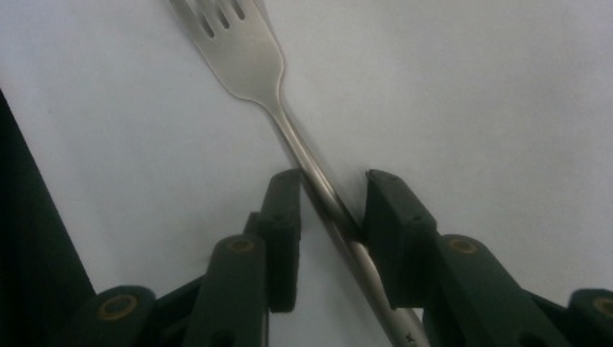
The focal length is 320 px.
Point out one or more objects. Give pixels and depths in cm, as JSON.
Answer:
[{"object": "fork", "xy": [246, 51], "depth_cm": 10.6}]

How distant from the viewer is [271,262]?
0.070 m

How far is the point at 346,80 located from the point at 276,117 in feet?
0.090

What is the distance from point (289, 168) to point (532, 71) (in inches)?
3.59

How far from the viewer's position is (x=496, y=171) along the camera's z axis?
11.1cm

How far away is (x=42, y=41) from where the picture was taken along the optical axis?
10.7 centimetres

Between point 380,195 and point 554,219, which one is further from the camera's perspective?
point 554,219

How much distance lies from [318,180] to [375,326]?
5.8 centimetres

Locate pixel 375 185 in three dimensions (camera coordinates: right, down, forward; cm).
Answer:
(1.9, 0.3, 8.5)

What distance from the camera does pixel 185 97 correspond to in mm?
109

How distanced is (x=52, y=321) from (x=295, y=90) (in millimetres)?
122

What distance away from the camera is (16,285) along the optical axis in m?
0.113

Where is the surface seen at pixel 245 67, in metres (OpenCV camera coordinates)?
(-0.021, -0.036, 0.107)

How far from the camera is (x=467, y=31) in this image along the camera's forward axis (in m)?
0.108

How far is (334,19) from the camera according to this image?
107mm

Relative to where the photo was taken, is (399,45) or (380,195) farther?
(399,45)

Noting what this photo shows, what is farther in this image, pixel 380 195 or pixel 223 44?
pixel 223 44

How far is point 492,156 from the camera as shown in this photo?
11.1cm
